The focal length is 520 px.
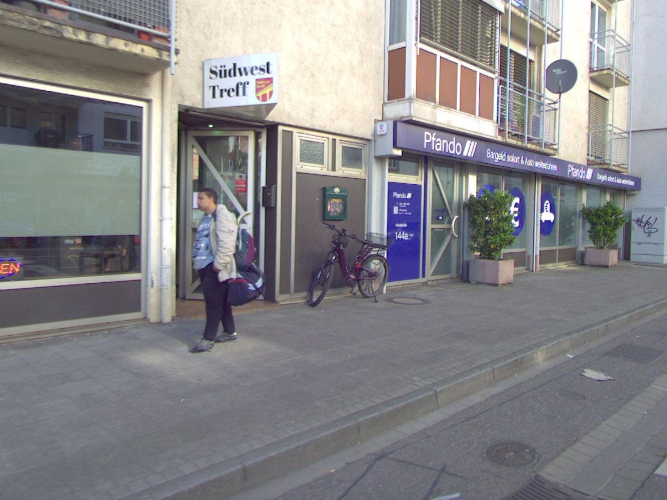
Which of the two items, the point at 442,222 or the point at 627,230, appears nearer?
the point at 442,222

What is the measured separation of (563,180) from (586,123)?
5.74 ft

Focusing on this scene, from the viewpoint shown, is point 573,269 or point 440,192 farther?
point 573,269

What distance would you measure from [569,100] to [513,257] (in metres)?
5.26

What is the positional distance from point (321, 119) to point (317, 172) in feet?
2.61

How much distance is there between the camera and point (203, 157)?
751 centimetres

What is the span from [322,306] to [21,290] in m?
3.99

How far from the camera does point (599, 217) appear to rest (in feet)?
52.7

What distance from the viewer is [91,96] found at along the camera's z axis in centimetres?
552

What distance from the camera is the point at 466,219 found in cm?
1147

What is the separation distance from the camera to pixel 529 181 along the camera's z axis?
14333 millimetres

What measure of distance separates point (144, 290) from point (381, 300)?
372 centimetres

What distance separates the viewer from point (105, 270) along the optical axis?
707cm

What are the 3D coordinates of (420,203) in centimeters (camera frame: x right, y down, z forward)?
(166, -88, 1020)

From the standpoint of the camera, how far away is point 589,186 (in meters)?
16.6

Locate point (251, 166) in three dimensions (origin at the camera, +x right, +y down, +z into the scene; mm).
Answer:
(-1195, -1171, 7471)

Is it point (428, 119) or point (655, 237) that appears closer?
point (428, 119)

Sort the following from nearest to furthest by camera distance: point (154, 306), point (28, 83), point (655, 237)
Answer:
1. point (28, 83)
2. point (154, 306)
3. point (655, 237)

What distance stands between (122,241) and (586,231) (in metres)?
14.5

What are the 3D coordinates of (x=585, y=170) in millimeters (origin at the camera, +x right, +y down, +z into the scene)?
(7012, -2140, 15004)

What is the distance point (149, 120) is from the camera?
6.02 metres

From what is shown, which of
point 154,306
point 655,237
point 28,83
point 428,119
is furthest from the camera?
point 655,237

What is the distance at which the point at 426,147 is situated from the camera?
927 centimetres
